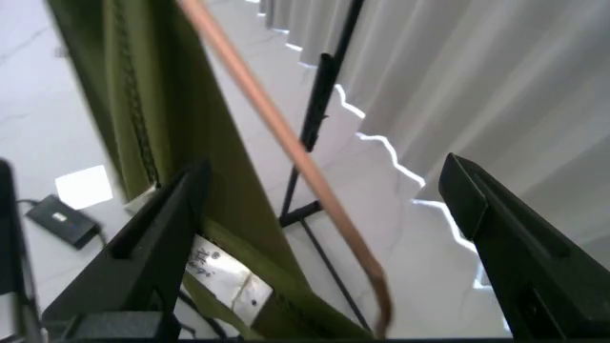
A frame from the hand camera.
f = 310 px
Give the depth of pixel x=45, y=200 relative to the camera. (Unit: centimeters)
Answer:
107.2
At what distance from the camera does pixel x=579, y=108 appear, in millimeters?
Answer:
794
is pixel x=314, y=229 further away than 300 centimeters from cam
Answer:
No.
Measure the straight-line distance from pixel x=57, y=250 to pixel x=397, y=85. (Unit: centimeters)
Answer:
139.1
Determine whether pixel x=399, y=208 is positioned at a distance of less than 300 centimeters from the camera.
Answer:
Yes.
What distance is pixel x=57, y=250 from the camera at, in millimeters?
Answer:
1015
